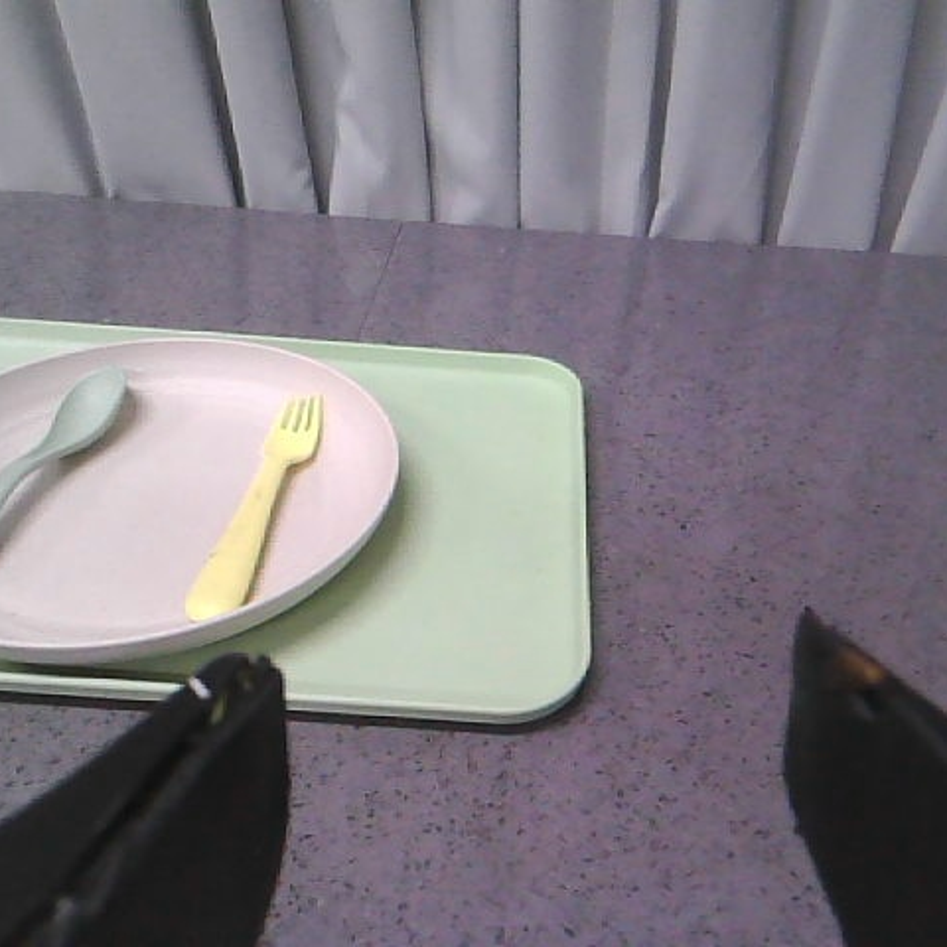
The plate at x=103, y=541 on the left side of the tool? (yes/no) yes
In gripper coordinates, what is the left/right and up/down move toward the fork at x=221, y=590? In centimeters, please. left 12.3, down 12.3
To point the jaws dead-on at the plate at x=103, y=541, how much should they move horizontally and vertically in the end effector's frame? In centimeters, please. left 18.3, down 11.6
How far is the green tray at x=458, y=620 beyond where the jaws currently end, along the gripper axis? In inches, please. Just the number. 10.0
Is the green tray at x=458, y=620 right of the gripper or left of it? left
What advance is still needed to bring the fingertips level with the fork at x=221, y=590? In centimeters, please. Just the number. 25.5
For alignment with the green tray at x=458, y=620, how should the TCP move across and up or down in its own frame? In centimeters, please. left 2.6, down 13.6
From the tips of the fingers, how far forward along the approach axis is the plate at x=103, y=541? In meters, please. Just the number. 0.286
